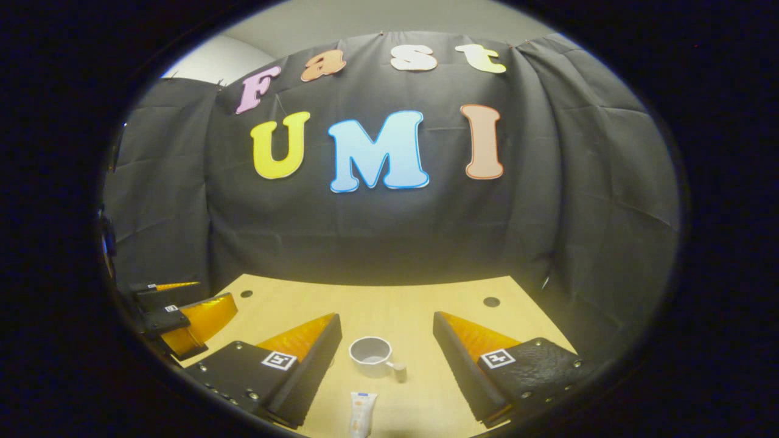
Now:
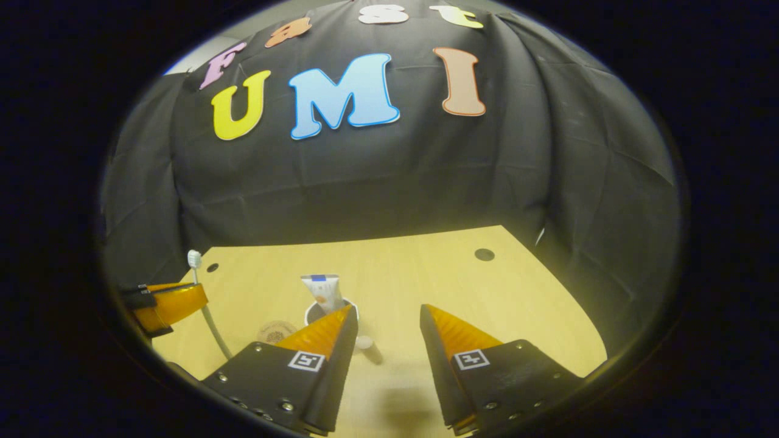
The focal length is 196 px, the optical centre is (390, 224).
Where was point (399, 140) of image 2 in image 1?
[426, 203]
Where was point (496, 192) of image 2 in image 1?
[507, 246]
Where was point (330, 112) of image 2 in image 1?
[367, 171]
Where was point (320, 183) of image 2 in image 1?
[355, 234]
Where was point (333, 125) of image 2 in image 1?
[370, 184]
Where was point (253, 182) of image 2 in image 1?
[291, 224]
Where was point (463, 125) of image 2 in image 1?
[483, 186]
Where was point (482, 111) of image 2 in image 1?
[500, 172]
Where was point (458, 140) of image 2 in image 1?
[477, 202]
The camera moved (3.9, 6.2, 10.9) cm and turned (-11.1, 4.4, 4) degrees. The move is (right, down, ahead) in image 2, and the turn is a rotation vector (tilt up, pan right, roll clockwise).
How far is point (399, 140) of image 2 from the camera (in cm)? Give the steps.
In image 1: (426, 203)
Lens distortion: too large to triangulate
Estimated depth ≈ 52.1 cm
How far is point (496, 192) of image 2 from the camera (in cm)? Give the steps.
In image 1: (507, 246)
Lens distortion: too large to triangulate
Estimated depth ≈ 62.3 cm
